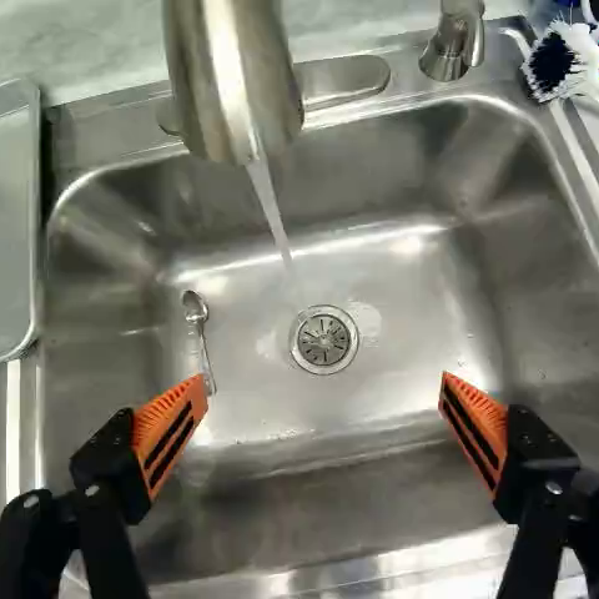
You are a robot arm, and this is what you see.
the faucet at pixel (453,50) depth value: 30 centimetres
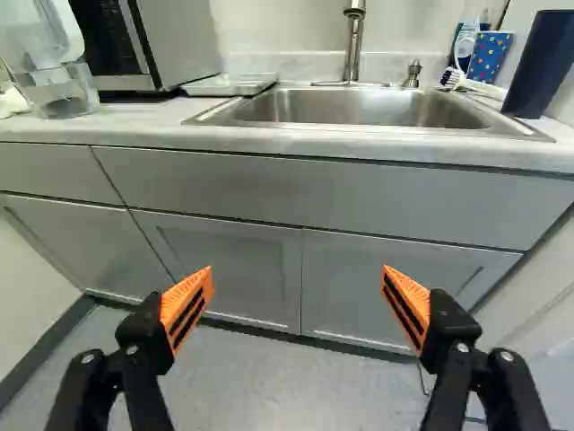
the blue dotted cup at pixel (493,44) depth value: 53 centimetres
